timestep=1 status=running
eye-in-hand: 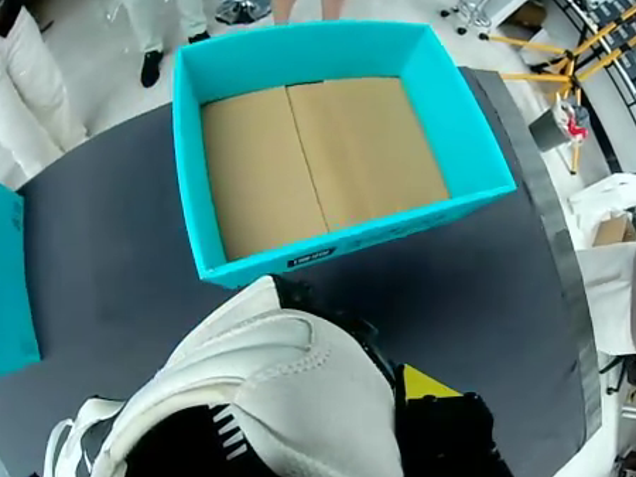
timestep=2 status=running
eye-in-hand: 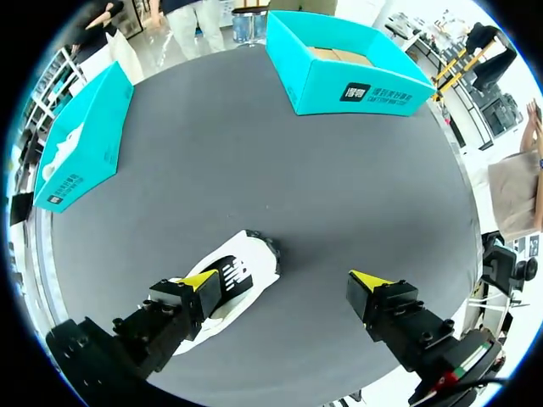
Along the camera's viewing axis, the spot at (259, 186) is 29.0 cm out.
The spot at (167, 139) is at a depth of 28.3 cm.
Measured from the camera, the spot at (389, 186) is 32.5 cm away.
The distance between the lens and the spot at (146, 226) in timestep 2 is 25.1 cm.
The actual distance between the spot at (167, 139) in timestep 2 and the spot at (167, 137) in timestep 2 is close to 0.5 cm.
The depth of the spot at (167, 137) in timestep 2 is 28.4 cm.
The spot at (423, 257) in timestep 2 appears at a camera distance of 31.1 cm.
